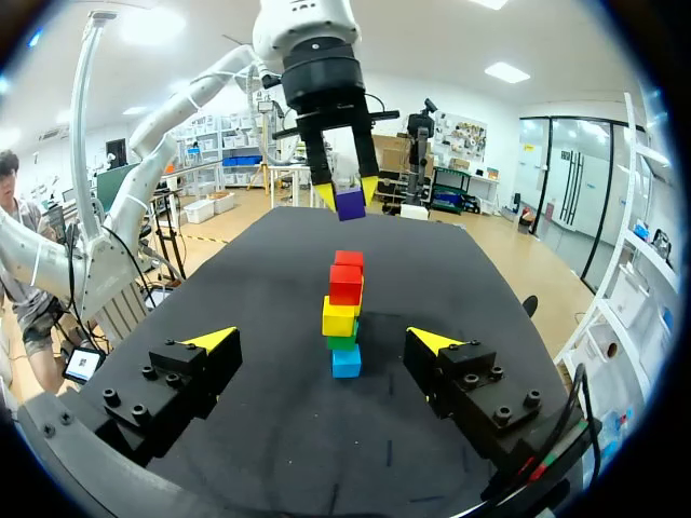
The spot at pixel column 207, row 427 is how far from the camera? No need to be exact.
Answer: 6 in or so.
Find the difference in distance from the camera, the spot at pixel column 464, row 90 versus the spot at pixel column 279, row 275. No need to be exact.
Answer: 113 in more distance.
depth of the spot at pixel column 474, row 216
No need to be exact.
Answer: Roughly 145 in from the viewpoint.
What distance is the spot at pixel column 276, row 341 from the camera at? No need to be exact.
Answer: 11 in from the camera.
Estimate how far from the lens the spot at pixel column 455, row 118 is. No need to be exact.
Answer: 143 in.
